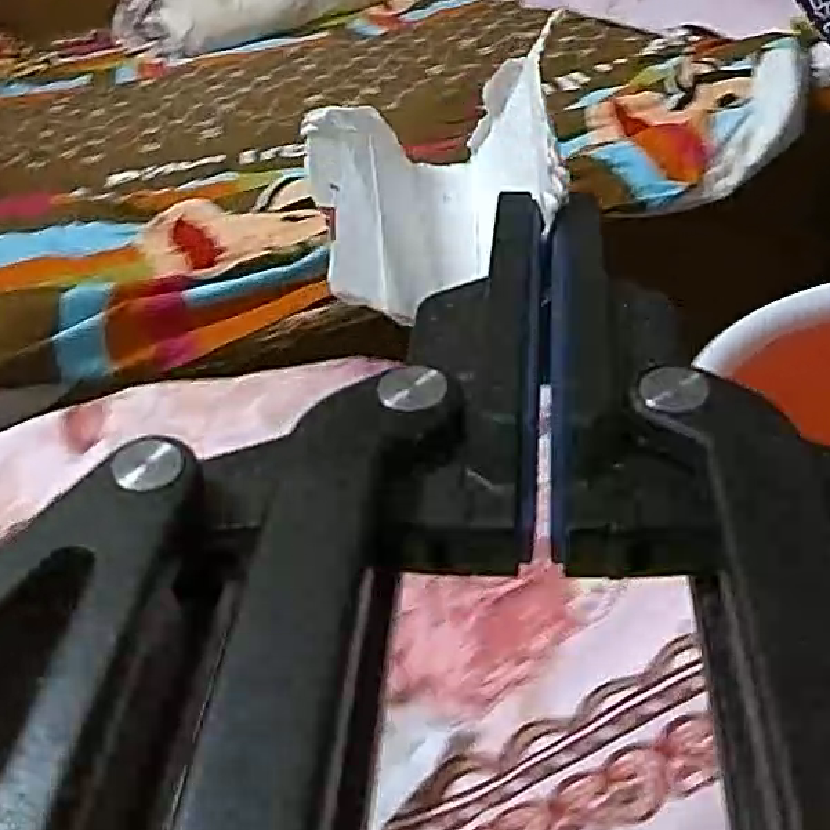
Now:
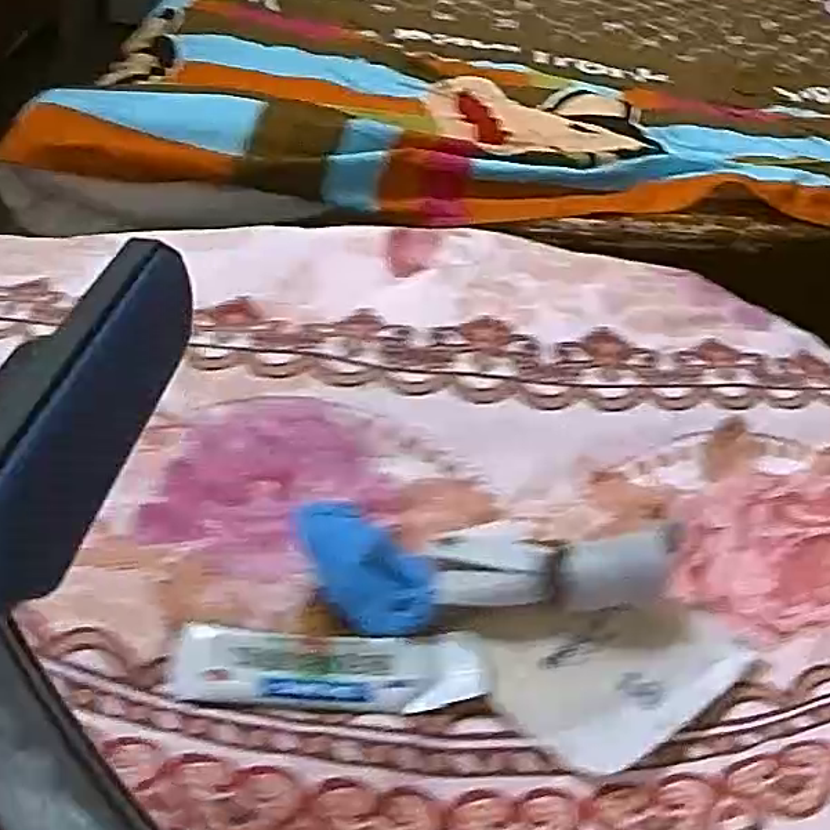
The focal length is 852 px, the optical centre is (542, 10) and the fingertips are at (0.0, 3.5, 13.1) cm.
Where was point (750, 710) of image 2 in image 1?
[469, 782]
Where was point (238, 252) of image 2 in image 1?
out of view
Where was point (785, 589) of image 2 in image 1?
[485, 653]
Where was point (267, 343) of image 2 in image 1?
out of view
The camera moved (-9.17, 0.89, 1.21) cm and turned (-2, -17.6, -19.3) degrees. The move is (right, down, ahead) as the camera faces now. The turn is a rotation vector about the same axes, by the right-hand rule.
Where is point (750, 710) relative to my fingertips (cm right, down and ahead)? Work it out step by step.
In image 1: (469, 782)
Lens distortion: too large to triangulate
Estimated depth ≈ 16.2 cm
Right of the camera ≈ 5.5 cm
Down from the camera ≈ 18.5 cm
From the fingertips = (right, down, depth) − fingertips = (5.5, 18.5, 16.2) − (0.0, 3.5, 13.1) = (5.5, 15.0, 3.1) cm
Is that point where the fingertips would close? no
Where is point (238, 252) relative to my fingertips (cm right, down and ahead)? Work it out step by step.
In image 1: out of view, so can't triangulate
Estimated depth ≈ 33.2 cm
Right of the camera ≈ -12.8 cm
Down from the camera ≈ 10.2 cm
From the fingertips = (right, down, depth) − fingertips = (-12.8, 10.2, 33.2) − (0.0, 3.5, 13.1) = (-12.8, 6.7, 20.1) cm
Is that point where the fingertips would close? no
